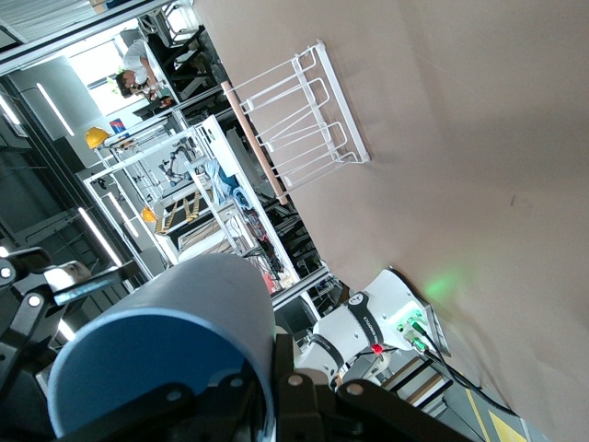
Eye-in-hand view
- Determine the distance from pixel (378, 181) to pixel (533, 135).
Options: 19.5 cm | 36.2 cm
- 36.2 cm
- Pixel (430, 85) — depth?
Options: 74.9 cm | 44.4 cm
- 44.4 cm
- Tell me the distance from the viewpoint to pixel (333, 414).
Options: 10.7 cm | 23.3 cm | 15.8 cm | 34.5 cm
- 10.7 cm
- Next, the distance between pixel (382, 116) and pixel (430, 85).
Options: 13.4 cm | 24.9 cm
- 13.4 cm
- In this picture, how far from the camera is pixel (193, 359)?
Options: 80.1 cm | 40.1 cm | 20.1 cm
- 20.1 cm
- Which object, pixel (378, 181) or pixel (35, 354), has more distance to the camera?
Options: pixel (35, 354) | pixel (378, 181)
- pixel (378, 181)
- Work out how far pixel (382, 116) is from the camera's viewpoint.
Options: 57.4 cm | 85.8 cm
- 57.4 cm
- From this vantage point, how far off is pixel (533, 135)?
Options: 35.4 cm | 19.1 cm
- 35.4 cm
